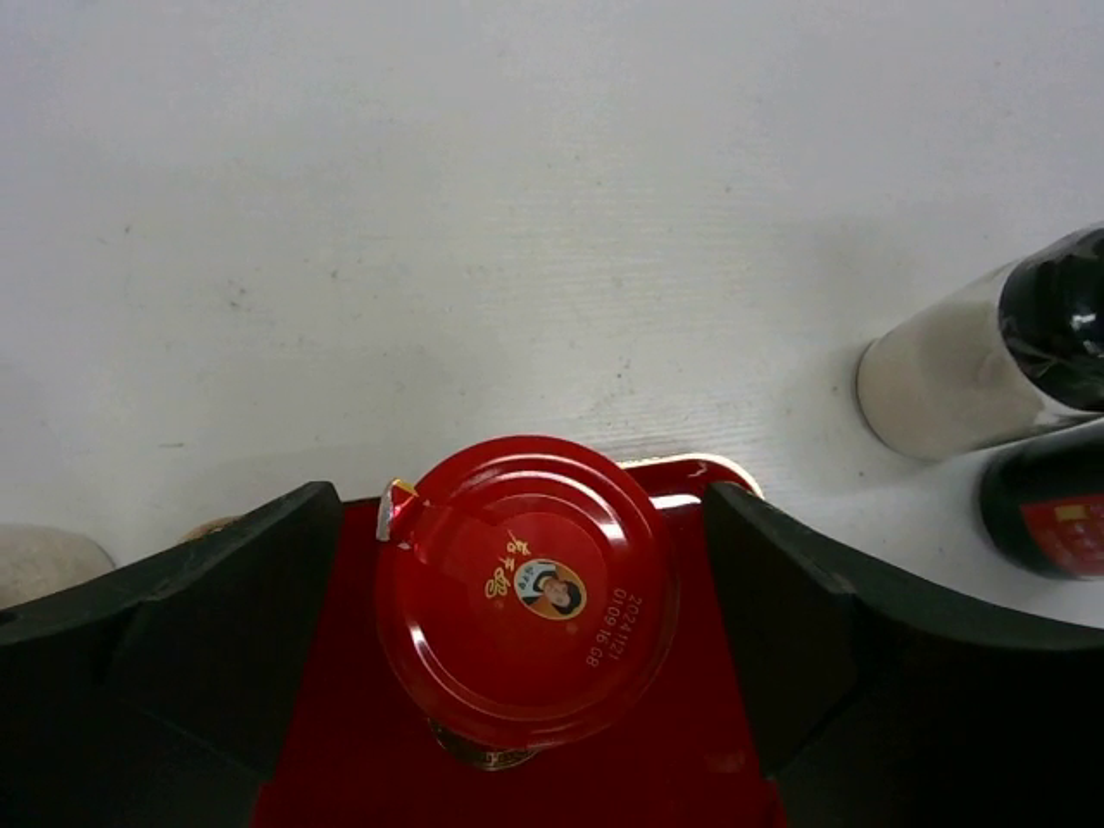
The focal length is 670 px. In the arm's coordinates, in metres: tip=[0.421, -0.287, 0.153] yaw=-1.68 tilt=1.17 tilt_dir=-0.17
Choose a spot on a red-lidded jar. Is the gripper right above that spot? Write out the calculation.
Red-lidded jar: at (526, 587)
Where the gripper would land: (518, 498)
Gap right in the picture: about 0.002 m
Gap up in the picture: about -0.019 m
Picture right, in the arm's axes = (cos(yaw), sin(yaw)) = (cos(-1.68), sin(-1.68)) = (-0.109, -0.994)
Picture up, in the arm's axes = (-sin(yaw), cos(yaw)) = (0.994, -0.109)
Move = gap right * picture right + gap up * picture up = 0.002 * (-0.109, -0.994) + (-0.019) * (0.994, -0.109) = (-0.019, 0.000) m
Goal = tip + move = (0.421, -0.287) + (-0.019, 0.000) = (0.402, -0.287) m
Distance to move = sqrt((-0.019)^2 + 0.000^2) = 0.019 m
Lined up (within 0.02 m)? 0.019 < 0.02, so yes
